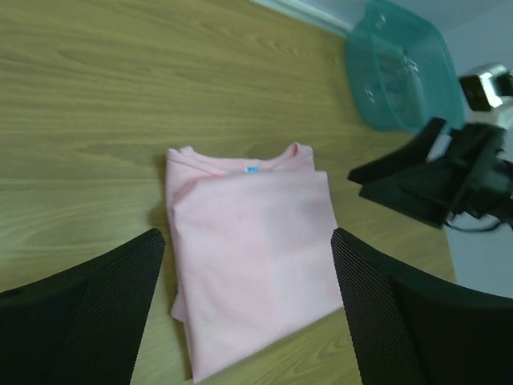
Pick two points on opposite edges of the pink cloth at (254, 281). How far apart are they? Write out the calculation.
Actual span ≈ 22.1 cm
Endpoints: (247, 160), (259, 349)
Span in the image = sqrt((259 - 247)^2 + (349 - 160)^2) = 189 px
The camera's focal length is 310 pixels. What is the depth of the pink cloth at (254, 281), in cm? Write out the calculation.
Depth = focal length * actual span / span in the image = 310 * 22.1 / 189 = 36.2 cm
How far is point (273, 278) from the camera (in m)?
0.368
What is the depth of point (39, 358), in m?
0.067
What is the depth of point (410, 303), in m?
0.073
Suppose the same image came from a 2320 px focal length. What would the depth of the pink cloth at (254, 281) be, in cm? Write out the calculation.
Depth = focal length * actual span / span in the image = 2320 * 22.1 / 189 = 271.3 cm
